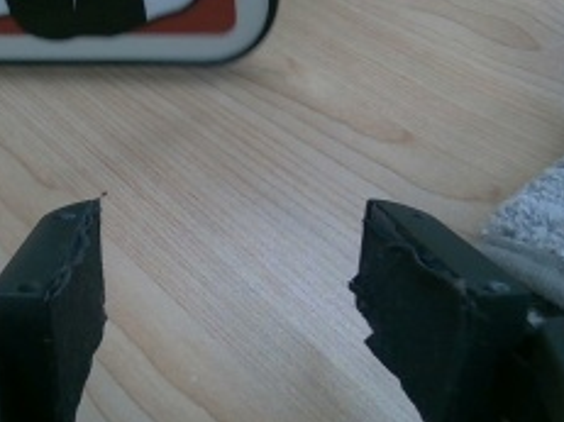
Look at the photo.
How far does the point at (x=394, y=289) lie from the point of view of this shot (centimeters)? The camera is separated from the point at (x=394, y=289) by 8.9cm.
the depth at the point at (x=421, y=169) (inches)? The range from the camera to the point at (x=421, y=169) is 7.3in.
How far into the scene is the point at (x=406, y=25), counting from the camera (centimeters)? Seen from the camera, the point at (x=406, y=25) lies at a depth of 20.9cm.
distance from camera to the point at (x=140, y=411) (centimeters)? The point at (x=140, y=411) lies at roughly 15.4cm from the camera.
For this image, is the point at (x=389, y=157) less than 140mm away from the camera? no
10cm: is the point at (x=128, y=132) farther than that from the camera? yes
